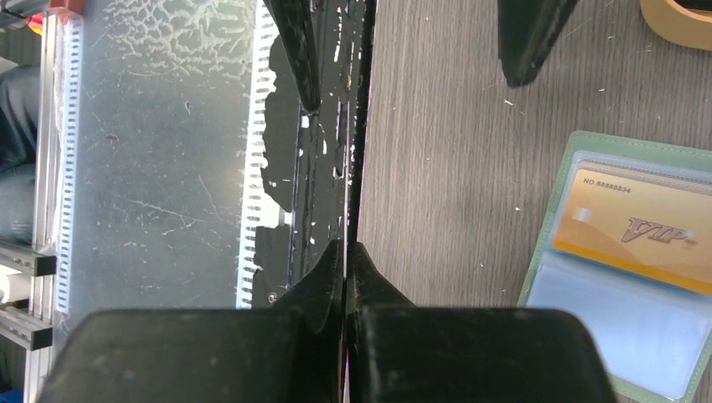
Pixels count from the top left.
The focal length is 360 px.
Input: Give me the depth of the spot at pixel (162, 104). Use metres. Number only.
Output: 0.442
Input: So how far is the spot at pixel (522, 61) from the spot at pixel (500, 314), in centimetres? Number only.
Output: 10.9
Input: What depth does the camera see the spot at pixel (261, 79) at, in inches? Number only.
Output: 14.6
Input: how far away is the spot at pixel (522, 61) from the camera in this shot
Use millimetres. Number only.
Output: 117
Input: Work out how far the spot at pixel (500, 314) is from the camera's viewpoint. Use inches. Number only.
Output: 1.3
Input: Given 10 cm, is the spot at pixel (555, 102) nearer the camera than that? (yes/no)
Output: No.
